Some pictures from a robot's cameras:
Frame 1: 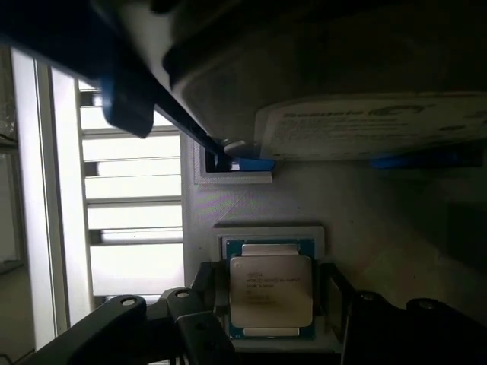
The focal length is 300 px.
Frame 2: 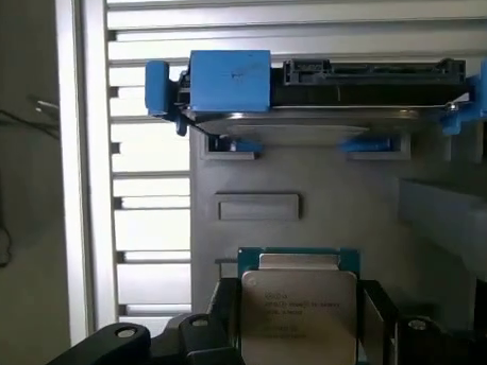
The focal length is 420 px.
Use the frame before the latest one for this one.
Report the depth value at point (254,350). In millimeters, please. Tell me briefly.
Maybe 158 millimeters.
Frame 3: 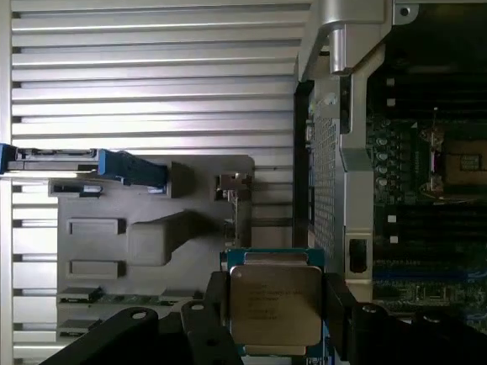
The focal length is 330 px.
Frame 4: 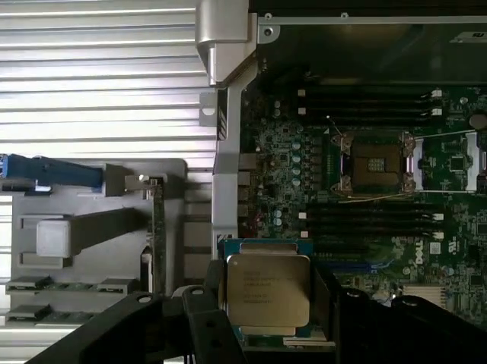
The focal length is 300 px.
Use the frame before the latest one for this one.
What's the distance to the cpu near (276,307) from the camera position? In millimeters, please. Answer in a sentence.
I'd say 141 millimeters.
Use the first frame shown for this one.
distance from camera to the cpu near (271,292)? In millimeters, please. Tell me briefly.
147 millimeters from the camera.
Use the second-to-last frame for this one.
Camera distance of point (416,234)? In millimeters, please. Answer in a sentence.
Point (416,234) sits about 338 millimeters away.
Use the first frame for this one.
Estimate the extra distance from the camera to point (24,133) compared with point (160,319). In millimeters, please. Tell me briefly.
72 millimeters more distance.
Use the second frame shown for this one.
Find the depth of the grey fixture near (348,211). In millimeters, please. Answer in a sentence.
The camera is 285 millimeters from the grey fixture near (348,211).
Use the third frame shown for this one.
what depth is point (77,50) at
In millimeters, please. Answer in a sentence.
That's 380 millimeters.
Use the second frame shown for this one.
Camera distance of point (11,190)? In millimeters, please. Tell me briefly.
Approximately 1169 millimeters.
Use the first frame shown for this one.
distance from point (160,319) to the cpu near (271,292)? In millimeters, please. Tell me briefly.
~65 millimeters
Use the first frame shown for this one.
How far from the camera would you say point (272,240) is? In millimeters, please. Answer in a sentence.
Its depth is about 154 millimeters.
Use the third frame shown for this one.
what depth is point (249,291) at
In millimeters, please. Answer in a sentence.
The camera is 142 millimeters from point (249,291).
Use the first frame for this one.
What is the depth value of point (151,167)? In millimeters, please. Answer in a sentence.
That's 171 millimeters.
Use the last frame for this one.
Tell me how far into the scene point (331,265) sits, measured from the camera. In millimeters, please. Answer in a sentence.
I'd estimate 345 millimeters.
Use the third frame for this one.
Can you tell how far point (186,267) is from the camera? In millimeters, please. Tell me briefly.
Looks like 359 millimeters.
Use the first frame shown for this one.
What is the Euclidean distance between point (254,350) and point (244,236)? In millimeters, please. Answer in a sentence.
I'd say 62 millimeters.
